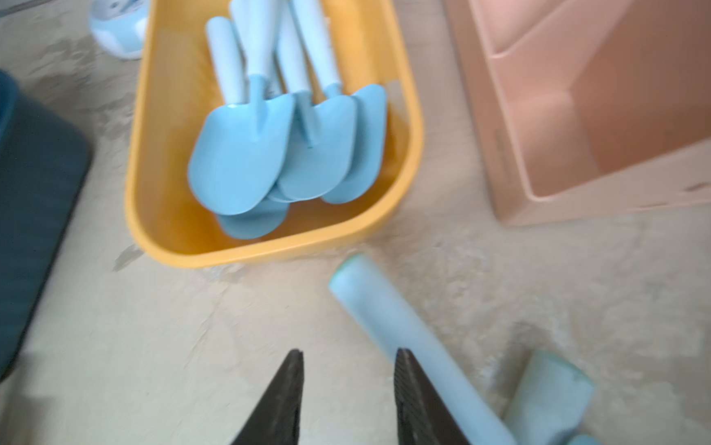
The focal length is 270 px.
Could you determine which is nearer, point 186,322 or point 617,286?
point 617,286

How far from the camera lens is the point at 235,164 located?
0.185 meters

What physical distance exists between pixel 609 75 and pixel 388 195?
0.143 meters

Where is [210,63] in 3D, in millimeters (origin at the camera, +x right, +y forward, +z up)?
(-130, 239, 133)

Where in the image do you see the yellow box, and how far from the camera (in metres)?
(144, 141), 0.162 metres

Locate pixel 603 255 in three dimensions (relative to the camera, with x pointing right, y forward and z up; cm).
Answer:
(14.5, 16.6, -1.8)

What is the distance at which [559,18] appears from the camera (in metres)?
0.138

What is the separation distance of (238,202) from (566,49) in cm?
20.8

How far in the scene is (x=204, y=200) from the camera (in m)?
0.172

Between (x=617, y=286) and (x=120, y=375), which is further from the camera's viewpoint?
(x=120, y=375)

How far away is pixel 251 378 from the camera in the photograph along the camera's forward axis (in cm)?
17.8

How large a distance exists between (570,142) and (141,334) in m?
0.320

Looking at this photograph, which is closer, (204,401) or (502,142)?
(502,142)

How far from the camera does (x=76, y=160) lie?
23.4 centimetres

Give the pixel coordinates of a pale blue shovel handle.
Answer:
(384,312)

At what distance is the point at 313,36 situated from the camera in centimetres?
21.8

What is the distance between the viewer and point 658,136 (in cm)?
13.1

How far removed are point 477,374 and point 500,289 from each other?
48mm

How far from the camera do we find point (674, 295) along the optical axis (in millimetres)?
155
